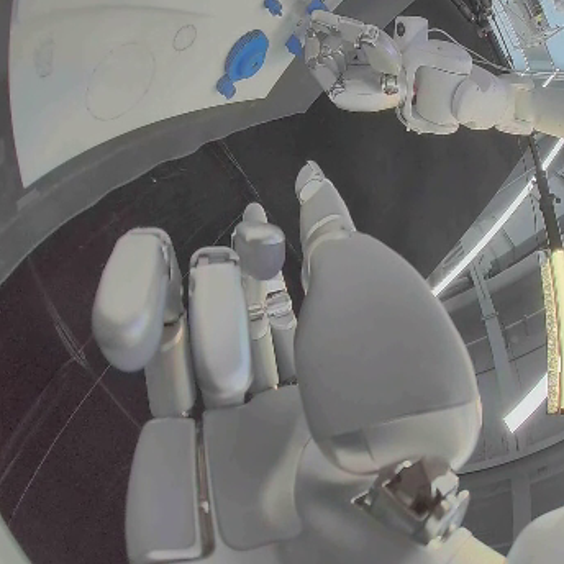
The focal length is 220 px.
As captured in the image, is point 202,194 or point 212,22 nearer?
point 212,22

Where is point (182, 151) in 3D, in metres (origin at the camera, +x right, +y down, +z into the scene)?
(-0.168, -0.165, 0.321)

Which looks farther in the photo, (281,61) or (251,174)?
(251,174)

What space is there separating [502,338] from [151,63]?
2.889 metres

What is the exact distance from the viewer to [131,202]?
1.897 ft

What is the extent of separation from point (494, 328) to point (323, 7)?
2.787m

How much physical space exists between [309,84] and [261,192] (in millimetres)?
437

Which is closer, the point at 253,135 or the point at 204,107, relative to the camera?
the point at 204,107

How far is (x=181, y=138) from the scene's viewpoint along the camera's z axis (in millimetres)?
286

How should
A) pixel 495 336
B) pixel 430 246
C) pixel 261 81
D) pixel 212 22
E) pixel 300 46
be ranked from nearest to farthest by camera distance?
pixel 212 22, pixel 300 46, pixel 261 81, pixel 430 246, pixel 495 336

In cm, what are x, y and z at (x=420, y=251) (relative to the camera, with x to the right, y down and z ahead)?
(80.1, -13.0, 111.0)

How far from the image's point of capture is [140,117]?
17.9 cm

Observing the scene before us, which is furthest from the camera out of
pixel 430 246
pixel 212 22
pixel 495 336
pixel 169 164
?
pixel 495 336

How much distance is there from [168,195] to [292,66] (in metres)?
0.512

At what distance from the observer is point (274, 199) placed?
912 millimetres

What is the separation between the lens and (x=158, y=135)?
236mm

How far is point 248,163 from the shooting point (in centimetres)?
84.8

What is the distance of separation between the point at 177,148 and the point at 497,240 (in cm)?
401.6

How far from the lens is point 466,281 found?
2324 millimetres

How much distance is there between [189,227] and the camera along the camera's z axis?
722mm

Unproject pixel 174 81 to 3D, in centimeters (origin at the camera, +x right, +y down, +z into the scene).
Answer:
(-11.7, -15.9, 17.6)

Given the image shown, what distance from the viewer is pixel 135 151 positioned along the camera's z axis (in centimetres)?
22.3

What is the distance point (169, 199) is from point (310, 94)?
537mm
